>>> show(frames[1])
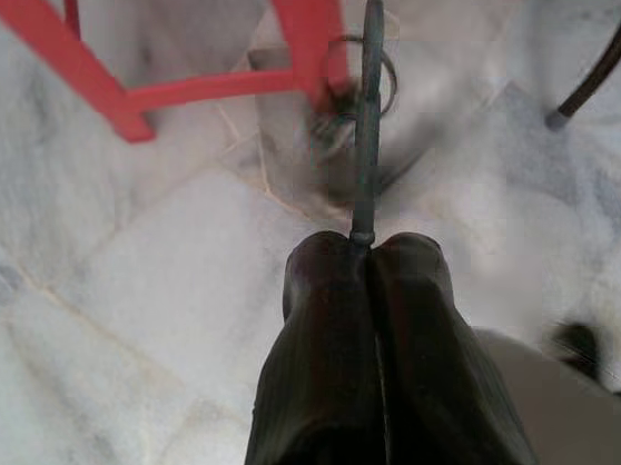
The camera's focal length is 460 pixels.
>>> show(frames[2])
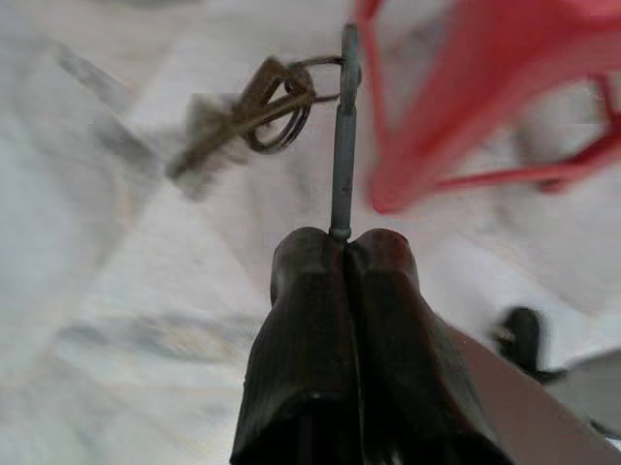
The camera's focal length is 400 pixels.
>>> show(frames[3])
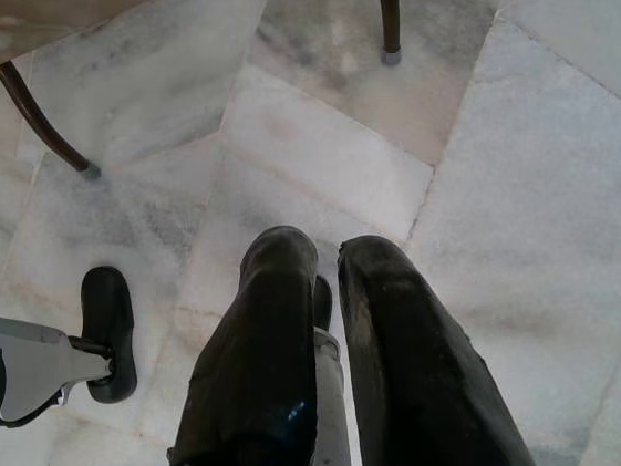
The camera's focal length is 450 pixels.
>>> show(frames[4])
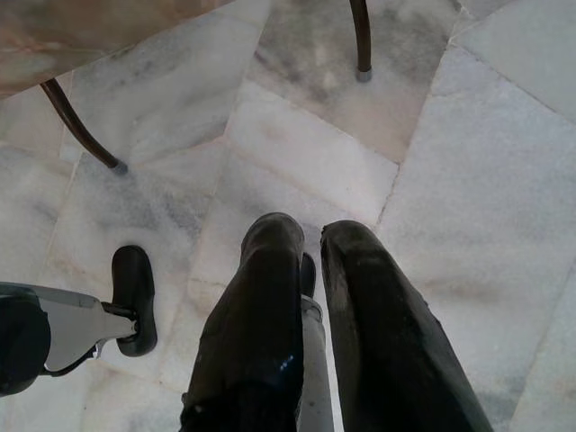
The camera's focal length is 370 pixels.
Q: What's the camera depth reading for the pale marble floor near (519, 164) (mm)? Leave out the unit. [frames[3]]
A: 631
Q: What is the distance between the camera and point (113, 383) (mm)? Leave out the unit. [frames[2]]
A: 651
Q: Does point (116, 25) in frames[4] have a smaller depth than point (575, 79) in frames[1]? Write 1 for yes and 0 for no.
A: 1
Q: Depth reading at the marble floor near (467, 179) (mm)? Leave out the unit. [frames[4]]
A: 621
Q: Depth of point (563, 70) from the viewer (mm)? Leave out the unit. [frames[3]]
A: 632
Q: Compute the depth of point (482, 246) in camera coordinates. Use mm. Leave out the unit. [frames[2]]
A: 635
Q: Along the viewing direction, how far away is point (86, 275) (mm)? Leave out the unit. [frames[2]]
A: 669
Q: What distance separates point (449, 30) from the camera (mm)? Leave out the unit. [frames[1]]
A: 640
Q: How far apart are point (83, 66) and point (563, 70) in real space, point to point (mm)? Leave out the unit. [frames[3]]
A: 697
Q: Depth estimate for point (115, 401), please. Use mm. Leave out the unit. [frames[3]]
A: 615
